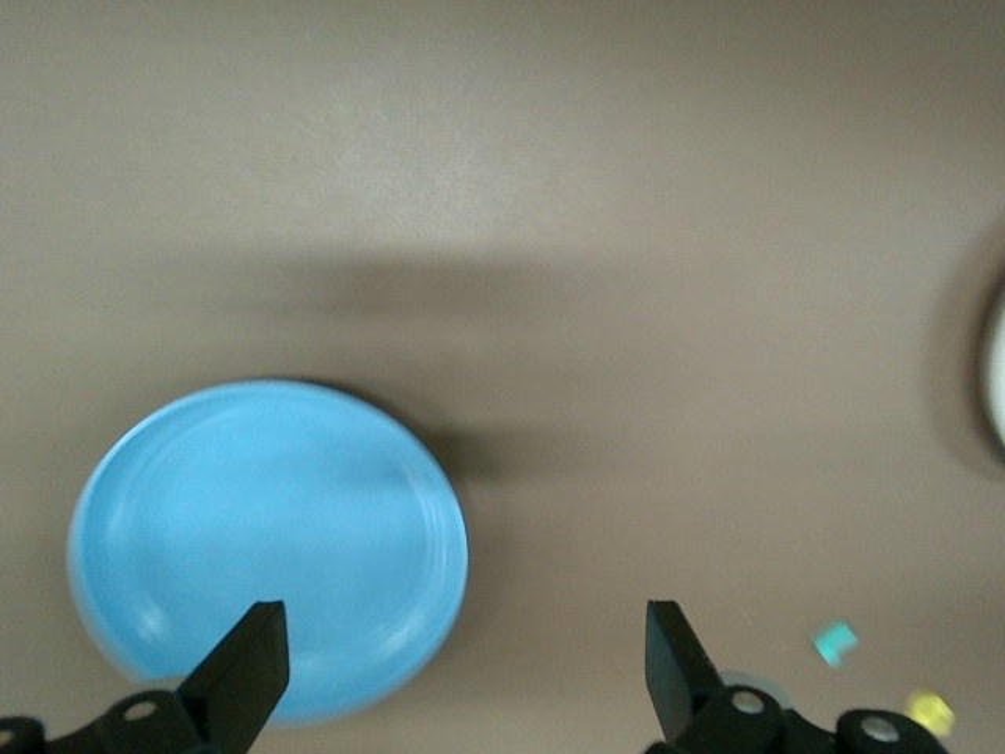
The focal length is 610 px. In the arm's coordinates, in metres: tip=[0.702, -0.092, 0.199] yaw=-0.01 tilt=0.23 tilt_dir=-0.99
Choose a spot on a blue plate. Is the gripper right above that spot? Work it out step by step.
Blue plate: pixel (248, 494)
Going straight down, the gripper lands at: (445, 407)
Gap right in the image ≈ -0.109 m
Gap up in the image ≈ -0.040 m
Image right, in the arm's axes = (cos(yaw), sin(yaw)) = (cos(-0.01), sin(-0.01)) = (1.000, -0.010)
Image up, in the arm's axes = (-sin(yaw), cos(yaw)) = (0.010, 1.000)
Move = gap right · image right + gap up · image up = -0.109 · (1.000, -0.010) + (-0.040) · (0.010, 1.000) = (-0.109, -0.039) m
New position = tip + move = (0.702, -0.092) + (-0.109, -0.039) = (0.593, -0.131) m
Length of the move = √((-0.109)² + (-0.039)²) = 0.116 m
Lined up (within 0.02 m)? 0.116 ≥ 0.02, so no
